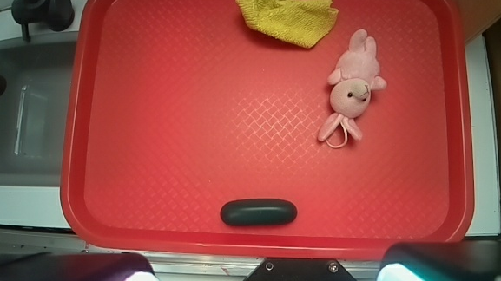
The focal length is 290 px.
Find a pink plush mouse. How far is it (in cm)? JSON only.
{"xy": [351, 86], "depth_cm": 28.4}
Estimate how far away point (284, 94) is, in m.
0.31
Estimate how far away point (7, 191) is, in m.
0.33
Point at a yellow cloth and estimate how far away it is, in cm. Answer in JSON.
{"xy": [284, 12], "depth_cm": 29.4}
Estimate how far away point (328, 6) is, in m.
0.29
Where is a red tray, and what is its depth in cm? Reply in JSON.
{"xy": [168, 129], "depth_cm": 30.5}
